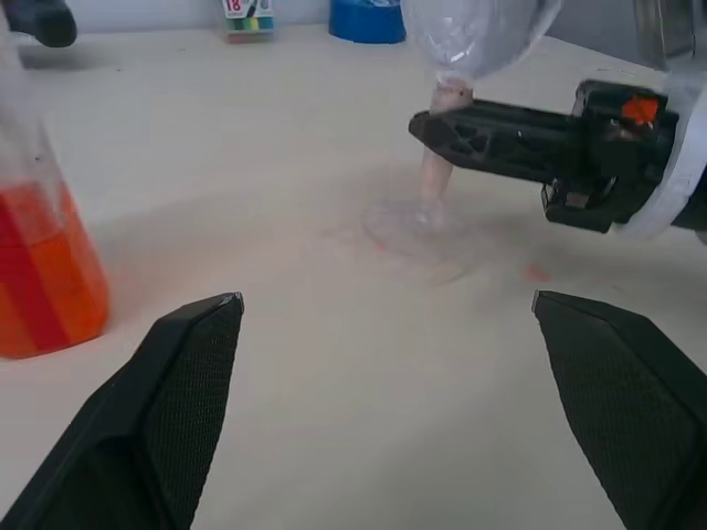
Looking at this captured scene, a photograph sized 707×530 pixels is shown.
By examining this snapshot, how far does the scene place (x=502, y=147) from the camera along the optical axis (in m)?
0.188

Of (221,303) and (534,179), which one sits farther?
(534,179)

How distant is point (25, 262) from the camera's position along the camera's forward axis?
153 millimetres

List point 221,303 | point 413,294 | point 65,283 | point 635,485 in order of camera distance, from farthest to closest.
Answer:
1. point 413,294
2. point 65,283
3. point 221,303
4. point 635,485

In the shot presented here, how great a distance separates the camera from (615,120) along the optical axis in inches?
6.76

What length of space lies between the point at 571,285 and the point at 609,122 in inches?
3.85

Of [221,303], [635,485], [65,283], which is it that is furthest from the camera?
[65,283]

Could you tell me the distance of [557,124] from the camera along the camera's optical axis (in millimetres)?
184

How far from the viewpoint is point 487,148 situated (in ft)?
0.626

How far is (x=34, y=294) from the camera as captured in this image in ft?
0.532

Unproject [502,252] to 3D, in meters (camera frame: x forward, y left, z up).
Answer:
(0.258, -0.088, 0.009)

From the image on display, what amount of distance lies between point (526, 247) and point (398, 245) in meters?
0.079

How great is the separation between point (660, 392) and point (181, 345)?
0.074 m

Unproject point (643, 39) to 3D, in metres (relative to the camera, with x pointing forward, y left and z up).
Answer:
(0.176, -0.119, 0.094)

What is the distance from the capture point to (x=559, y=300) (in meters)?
0.094

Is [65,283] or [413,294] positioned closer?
[65,283]

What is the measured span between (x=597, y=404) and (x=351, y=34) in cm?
63.2

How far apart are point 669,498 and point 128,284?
0.222 metres

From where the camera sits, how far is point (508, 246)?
0.263 m

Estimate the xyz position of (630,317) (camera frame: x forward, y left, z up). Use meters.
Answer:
(0.078, -0.050, -0.009)

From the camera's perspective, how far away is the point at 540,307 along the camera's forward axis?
102 millimetres

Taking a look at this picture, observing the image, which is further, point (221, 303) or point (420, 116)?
point (420, 116)
